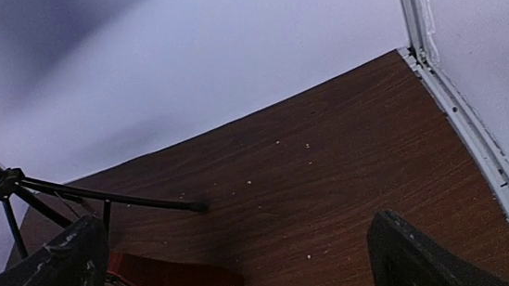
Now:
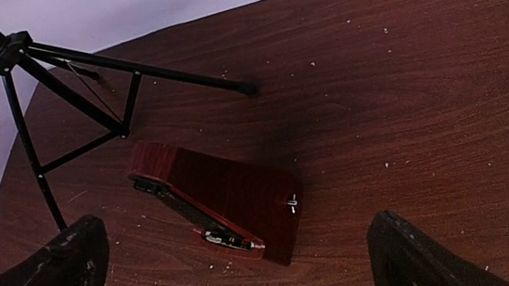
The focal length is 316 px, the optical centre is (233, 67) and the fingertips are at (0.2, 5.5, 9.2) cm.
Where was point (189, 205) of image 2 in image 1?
out of view
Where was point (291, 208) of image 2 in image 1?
out of view
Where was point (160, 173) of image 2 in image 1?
[113, 268]
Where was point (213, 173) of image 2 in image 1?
[152, 269]
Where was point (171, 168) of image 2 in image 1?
[119, 266]
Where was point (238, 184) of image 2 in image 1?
[175, 277]
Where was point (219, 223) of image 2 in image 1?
out of view
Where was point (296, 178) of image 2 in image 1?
[238, 274]
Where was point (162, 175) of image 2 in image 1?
[114, 270]
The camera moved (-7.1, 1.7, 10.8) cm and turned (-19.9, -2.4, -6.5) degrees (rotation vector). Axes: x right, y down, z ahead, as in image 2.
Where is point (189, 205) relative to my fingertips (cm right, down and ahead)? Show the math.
Match in image 1: out of view, so can't triangulate
Estimated depth ~ 19.9 cm
Right of the camera ~ -3.0 cm
Down from the camera ~ 9.4 cm
Offset = (right, down, depth) - fingertips = (-3.0, 9.4, 19.9) - (0.2, 5.5, 9.2) = (-3.2, 3.9, 10.7) cm
Would the fingertips close on that exact spot? no
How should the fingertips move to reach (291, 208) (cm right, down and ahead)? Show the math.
Match in image 1: out of view, so can't triangulate
Estimated depth ~ 29.5 cm
Right of the camera ~ 5.9 cm
Down from the camera ~ 14.3 cm
Offset = (right, down, depth) - fingertips = (5.9, 14.3, 29.5) - (0.2, 5.5, 9.2) = (5.7, 8.8, 20.3) cm
Would the fingertips close on that exact spot? no
